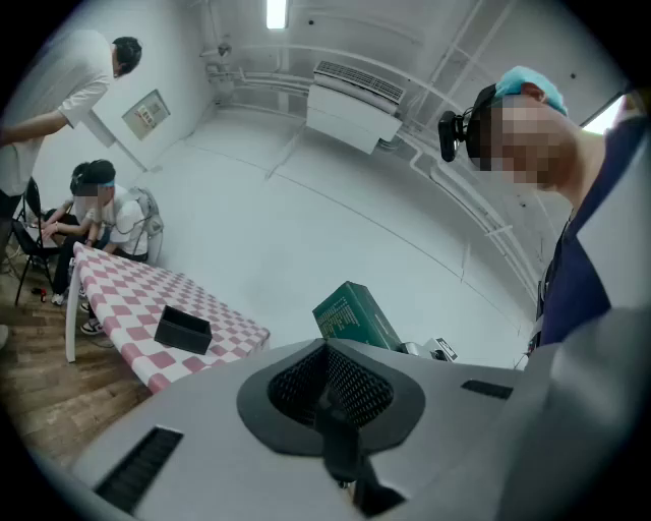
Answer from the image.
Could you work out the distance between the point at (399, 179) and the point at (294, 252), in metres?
1.58 meters
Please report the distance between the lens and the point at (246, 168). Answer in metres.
1.46 meters
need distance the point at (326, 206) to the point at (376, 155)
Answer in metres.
1.11 meters
